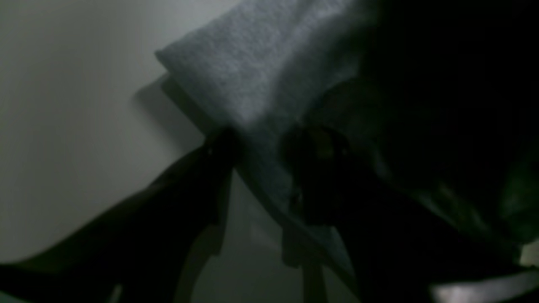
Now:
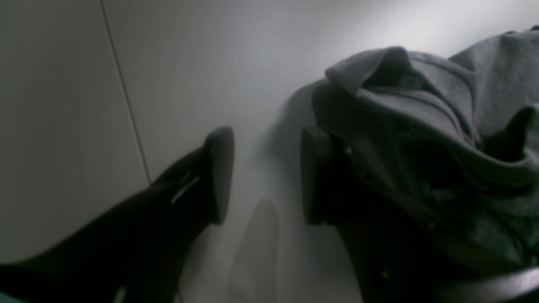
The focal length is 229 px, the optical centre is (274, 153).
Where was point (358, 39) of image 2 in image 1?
out of view
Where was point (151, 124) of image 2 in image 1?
out of view
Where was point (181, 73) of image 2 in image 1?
out of view
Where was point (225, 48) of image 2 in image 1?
out of view
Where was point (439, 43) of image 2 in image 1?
out of view
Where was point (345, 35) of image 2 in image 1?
out of view
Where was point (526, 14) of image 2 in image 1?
out of view
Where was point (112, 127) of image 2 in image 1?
out of view
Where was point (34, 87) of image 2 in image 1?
out of view
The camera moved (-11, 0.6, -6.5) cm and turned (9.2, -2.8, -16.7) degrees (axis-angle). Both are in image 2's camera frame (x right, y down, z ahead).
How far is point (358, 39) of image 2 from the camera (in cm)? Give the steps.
Match in image 1: out of view, so can't triangulate
Depth by eye ~ 18.2 cm
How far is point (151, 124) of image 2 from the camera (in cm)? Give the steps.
Match in image 1: out of view, so can't triangulate
Depth by eye ~ 13.2 cm
